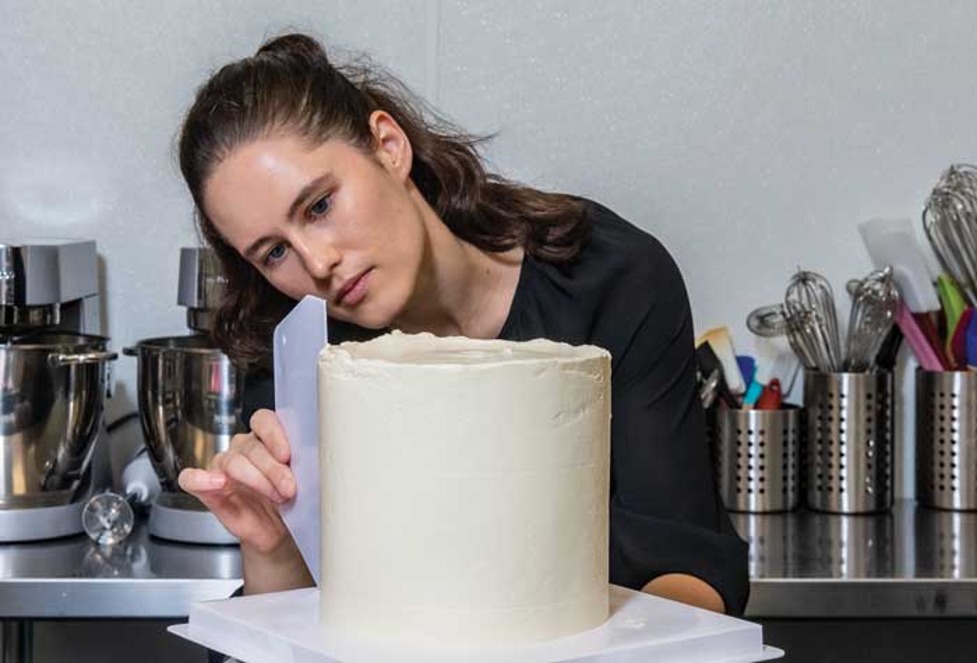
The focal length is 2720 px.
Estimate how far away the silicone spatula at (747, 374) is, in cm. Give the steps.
Opposite edges: (737, 355), (746, 389)
Physical span: about 4.6 cm
Span in pixels = sqrt((746 - 737)^2 + (389 - 355)^2) = 35 px
Depth = focal length * physical span / span in pixels = 2720 * 4.6 / 35 = 357.5 cm
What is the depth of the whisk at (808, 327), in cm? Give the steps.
Opposite edges: (803, 269), (818, 371)
Physical span: about 13.1 cm
Span in pixels = sqrt((818 - 803)^2 + (371 - 269)^2) = 103 px
Depth = focal length * physical span / span in pixels = 2720 * 13.1 / 103 = 345.9 cm
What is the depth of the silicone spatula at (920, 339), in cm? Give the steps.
Opposite edges: (899, 304), (941, 371)
Physical span: about 10.2 cm
Span in pixels = sqrt((941 - 899)^2 + (371 - 304)^2) = 79 px
Depth = focal length * physical span / span in pixels = 2720 * 10.2 / 79 = 351.2 cm
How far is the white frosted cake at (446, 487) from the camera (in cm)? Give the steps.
Opposite edges: (464, 337), (464, 644)
Physical span: about 21.4 cm
Span in pixels = 644 - 337 = 307 px
Depth = focal length * physical span / span in pixels = 2720 * 21.4 / 307 = 189.6 cm
